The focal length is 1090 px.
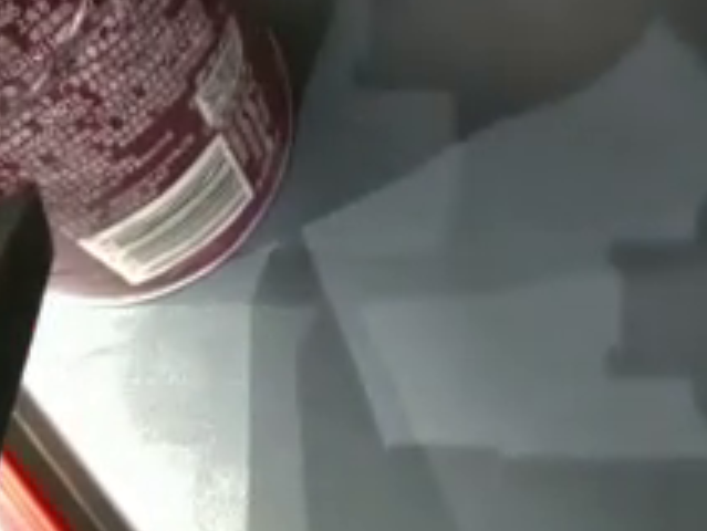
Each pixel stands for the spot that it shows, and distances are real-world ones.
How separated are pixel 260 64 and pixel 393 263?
46mm

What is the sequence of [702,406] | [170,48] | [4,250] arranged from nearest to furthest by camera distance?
1. [4,250]
2. [170,48]
3. [702,406]

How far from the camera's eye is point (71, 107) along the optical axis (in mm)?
129

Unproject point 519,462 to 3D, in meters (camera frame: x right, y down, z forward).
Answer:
(0.030, 0.036, 0.194)

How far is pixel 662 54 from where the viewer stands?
0.688 feet

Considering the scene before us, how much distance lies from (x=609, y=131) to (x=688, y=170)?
0.017m

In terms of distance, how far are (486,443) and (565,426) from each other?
0.58 inches

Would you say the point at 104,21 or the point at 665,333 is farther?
the point at 665,333

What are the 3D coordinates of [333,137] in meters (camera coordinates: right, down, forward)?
(-0.004, -0.025, 0.209)

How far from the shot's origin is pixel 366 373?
0.199m

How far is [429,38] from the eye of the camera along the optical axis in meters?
0.213

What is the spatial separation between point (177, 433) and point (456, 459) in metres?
0.051

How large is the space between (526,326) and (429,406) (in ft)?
0.076

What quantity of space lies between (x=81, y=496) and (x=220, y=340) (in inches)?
1.48

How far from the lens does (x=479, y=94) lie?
20.9 cm

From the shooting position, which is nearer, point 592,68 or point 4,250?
point 4,250

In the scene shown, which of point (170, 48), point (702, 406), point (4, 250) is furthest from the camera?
point (702, 406)

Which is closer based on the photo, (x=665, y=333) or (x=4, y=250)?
(x=4, y=250)

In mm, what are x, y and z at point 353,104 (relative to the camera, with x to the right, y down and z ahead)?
(0, -31, 210)

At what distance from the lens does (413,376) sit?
19.8 centimetres

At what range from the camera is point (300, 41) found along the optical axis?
8.43 inches

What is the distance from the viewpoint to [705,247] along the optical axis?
0.659ft

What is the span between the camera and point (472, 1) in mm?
214
